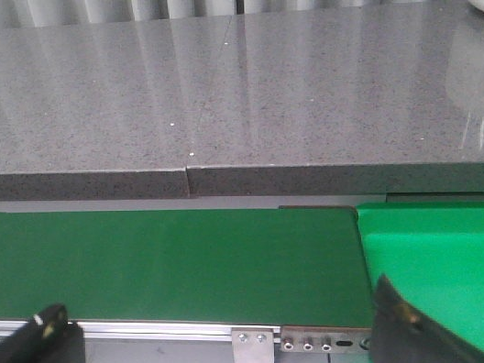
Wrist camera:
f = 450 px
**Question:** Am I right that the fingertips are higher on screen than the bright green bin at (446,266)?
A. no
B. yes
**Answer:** A

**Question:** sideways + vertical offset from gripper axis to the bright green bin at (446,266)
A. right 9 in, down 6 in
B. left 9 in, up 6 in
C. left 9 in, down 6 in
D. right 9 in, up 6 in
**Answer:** A

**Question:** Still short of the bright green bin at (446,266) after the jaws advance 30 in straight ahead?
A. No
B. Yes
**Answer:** A

